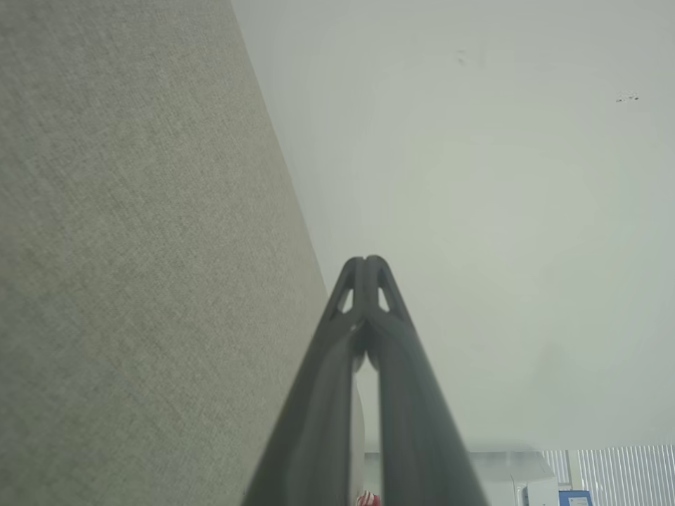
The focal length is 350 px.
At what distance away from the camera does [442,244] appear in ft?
2.29

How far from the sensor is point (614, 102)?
0.50m

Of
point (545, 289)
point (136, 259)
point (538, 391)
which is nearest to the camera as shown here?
point (136, 259)

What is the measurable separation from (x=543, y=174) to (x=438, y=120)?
0.22 m

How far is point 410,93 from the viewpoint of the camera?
53.6 cm

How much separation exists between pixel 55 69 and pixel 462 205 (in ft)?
1.99

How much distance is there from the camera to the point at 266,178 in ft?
1.17

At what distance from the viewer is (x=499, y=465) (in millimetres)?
1101

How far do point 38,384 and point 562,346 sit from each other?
1004 mm

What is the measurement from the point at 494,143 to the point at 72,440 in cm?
62.1

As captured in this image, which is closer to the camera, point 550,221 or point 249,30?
point 249,30

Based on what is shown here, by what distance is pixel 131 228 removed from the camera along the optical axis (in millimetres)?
190

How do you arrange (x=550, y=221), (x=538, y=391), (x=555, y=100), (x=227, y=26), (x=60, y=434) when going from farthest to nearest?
(x=538, y=391) > (x=550, y=221) > (x=555, y=100) > (x=227, y=26) > (x=60, y=434)

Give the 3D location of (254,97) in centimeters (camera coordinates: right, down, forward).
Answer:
(-8.4, -16.0, 35.7)

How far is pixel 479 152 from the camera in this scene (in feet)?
1.90

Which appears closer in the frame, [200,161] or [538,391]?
[200,161]

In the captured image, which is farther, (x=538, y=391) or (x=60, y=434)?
(x=538, y=391)

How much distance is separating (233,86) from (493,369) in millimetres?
919

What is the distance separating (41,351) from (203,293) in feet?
0.33

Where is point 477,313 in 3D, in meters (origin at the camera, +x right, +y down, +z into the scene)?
(0.334, 0.145, 0.800)

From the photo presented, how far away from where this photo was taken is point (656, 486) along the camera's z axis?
3.407ft

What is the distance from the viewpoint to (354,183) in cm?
64.1

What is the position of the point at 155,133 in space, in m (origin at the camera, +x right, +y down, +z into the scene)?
(-0.107, -0.071, 0.212)
